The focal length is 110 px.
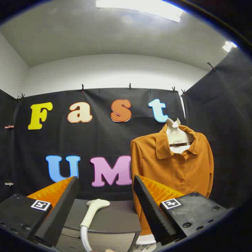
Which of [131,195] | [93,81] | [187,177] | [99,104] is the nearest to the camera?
[187,177]

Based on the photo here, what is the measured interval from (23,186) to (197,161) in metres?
1.38

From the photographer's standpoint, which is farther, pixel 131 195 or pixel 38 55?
pixel 38 55

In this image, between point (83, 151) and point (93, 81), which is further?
point (93, 81)

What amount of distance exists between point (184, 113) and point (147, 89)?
476 mm

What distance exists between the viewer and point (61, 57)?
125.6 cm

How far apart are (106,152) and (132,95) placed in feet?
2.16

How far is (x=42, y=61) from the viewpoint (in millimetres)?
1187

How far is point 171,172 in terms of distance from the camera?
0.38 meters

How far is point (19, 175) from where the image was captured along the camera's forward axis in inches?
24.80

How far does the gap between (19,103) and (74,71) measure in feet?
2.69

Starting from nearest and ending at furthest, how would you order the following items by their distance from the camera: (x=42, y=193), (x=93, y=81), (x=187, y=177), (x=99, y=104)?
(x=42, y=193) < (x=187, y=177) < (x=99, y=104) < (x=93, y=81)

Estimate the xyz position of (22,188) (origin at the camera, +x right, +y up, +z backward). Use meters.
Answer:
(-0.972, -0.709, -0.594)

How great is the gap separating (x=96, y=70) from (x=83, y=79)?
8.71 inches

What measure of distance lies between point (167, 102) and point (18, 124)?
157.9cm

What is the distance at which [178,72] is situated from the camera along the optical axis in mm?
1476

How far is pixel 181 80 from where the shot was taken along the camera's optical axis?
1407mm

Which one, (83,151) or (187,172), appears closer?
(187,172)

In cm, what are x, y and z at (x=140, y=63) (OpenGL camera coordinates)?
(24.7, 101.0, -139.7)

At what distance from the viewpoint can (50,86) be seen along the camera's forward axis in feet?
3.55

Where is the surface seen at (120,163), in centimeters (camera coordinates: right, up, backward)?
(-3.2, -33.5, -85.9)

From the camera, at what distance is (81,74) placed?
47.00 inches

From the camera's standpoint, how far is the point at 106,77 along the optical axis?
121.2 centimetres
